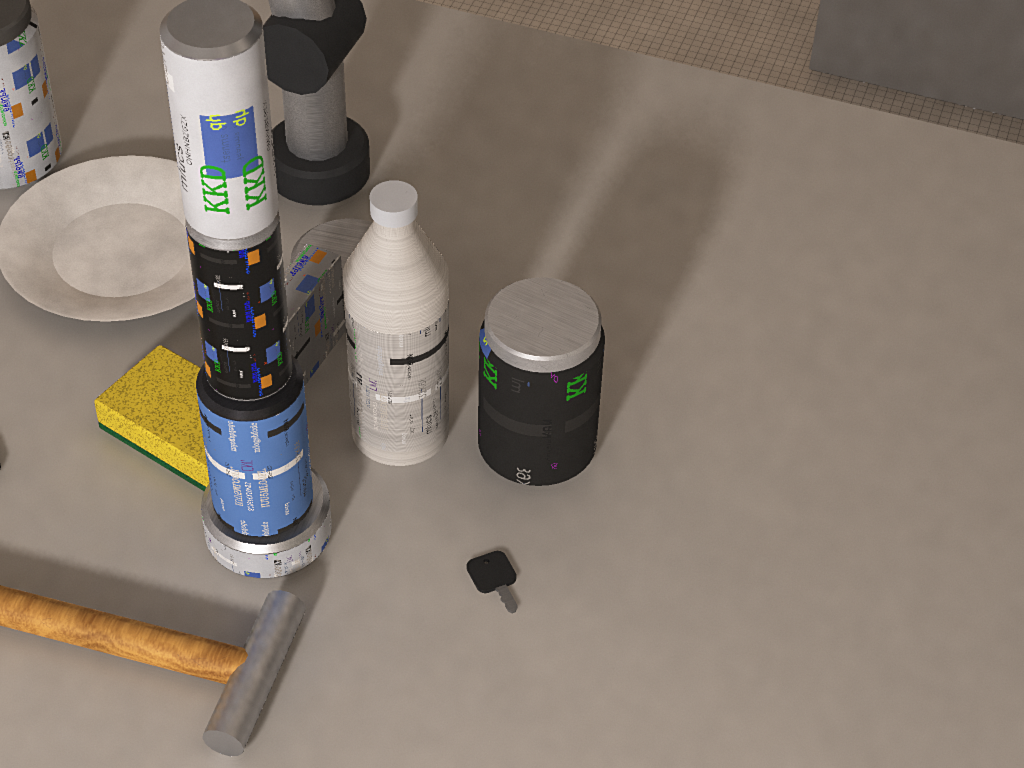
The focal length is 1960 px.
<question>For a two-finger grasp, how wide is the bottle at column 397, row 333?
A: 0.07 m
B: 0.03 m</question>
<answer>A</answer>
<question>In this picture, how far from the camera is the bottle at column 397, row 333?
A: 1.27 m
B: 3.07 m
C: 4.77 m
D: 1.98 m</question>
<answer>A</answer>
